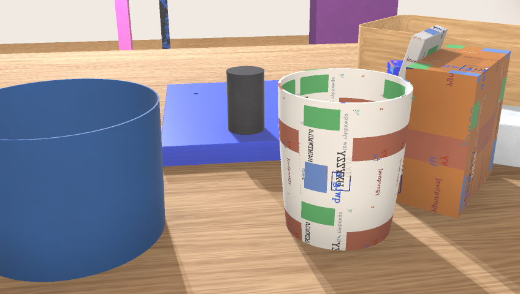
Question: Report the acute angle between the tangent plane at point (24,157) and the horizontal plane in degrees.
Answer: 89°

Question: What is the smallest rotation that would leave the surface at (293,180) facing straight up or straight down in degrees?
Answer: 86°

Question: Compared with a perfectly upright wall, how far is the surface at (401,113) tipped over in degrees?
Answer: 1°

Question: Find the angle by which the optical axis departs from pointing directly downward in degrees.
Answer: 68°

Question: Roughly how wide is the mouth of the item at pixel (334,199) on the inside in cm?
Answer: 8 cm

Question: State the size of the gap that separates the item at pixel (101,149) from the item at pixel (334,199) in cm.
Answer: 7 cm

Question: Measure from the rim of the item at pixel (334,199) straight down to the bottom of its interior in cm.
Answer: 9 cm

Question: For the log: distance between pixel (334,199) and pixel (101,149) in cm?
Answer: 13 cm

